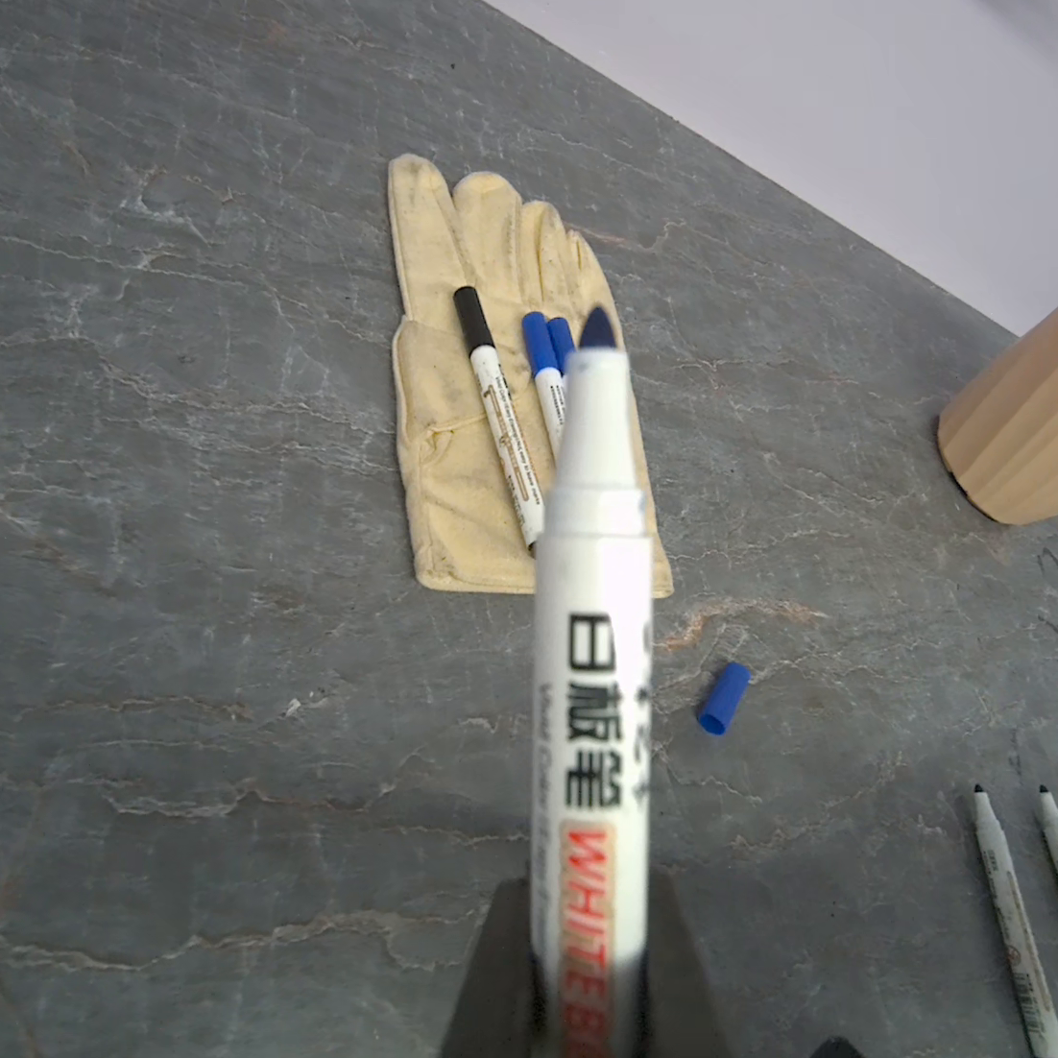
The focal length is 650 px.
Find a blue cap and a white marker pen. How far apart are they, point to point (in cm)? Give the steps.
Blue cap: pixel (720, 709), depth ≈ 30.7 cm
White marker pen: pixel (591, 634), depth ≈ 6.6 cm
Gap in the image plane ≈ 9.3 cm
Depth gap = 30.7 - 6.6 = 24.1 cm
Total distance = √(gap in the image plane² + depth gap²) = √(9.3² + 24.1²) = 25.8 cm
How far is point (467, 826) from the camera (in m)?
0.25
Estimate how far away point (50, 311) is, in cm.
25.3
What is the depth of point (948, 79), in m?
0.53
